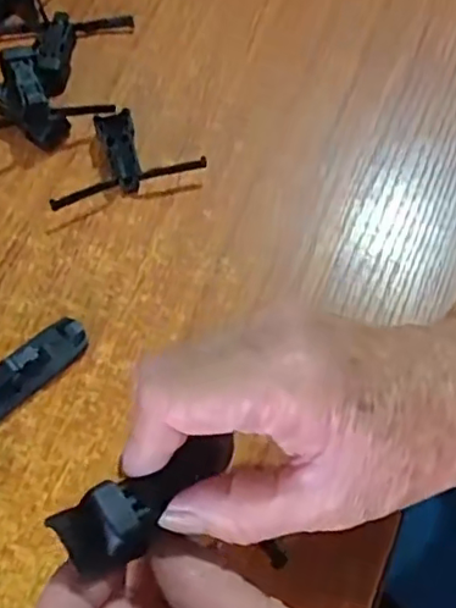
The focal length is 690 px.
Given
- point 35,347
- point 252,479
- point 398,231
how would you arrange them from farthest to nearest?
point 398,231 > point 35,347 > point 252,479

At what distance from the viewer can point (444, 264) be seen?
0.353 metres

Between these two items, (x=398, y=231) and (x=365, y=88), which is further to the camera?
(x=365, y=88)

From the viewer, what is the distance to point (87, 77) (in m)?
0.410

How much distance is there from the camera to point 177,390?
20.4cm

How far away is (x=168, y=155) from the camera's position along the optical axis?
0.384 m

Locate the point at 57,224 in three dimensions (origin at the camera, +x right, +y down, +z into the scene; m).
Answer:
(-0.092, -0.043, 0.369)

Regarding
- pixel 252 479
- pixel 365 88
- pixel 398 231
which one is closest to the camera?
pixel 252 479

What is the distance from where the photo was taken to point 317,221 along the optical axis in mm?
369

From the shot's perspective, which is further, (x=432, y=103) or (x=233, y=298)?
(x=432, y=103)

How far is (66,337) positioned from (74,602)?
0.488 ft

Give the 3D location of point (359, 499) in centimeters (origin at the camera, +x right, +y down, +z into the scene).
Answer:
(4.0, 6.0, 21.4)

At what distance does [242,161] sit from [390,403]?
21.1cm

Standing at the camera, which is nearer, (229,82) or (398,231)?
(398,231)

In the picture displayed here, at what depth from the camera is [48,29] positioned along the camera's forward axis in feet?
1.367

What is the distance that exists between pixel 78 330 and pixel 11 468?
0.232 ft

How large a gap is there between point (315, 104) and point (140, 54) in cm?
11.1

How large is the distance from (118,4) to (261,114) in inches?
4.89

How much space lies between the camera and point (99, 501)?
0.717 ft

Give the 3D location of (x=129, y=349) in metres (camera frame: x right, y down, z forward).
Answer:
(-0.048, 0.022, 0.339)

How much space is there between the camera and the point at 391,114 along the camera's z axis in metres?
0.393

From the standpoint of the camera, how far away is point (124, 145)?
1.232 ft

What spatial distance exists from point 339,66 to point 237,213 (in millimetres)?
121
